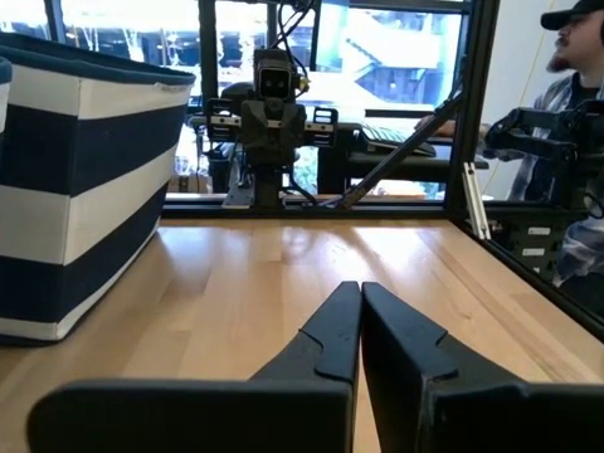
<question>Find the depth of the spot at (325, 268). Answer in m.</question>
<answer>0.554 m</answer>
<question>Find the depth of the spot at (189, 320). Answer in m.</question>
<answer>0.429 m</answer>
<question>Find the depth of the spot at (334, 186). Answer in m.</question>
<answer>1.153 m</answer>
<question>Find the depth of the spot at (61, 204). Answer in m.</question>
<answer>0.332 m</answer>
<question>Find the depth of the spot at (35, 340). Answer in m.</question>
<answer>0.385 m</answer>
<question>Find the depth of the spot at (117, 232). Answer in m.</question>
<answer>0.464 m</answer>
